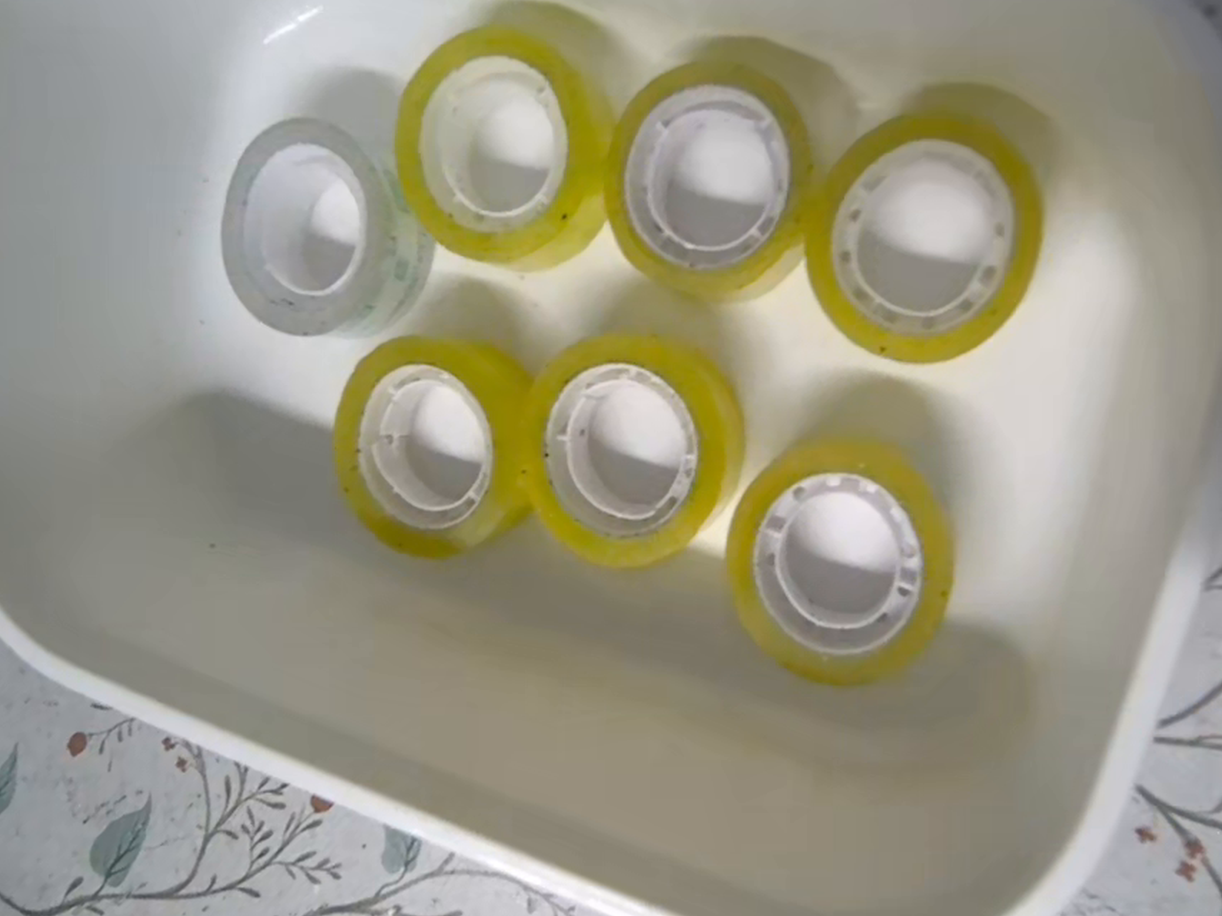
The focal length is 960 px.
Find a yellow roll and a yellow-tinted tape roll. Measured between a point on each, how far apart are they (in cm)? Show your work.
Yellow roll: at (505, 125), depth ~ 23.0 cm
Yellow-tinted tape roll: at (429, 441), depth ~ 24.2 cm
Gap in the image plane ~ 7.3 cm
Depth gap = 24.2 - 23.0 = 1.2 cm
Total distance = sqrt(gap in the image plane**2 + depth gap**2) = sqrt(7.3**2 + 1.2**2) = 7.4 cm
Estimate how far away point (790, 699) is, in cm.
22.4
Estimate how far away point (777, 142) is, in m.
0.200
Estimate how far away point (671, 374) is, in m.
0.205
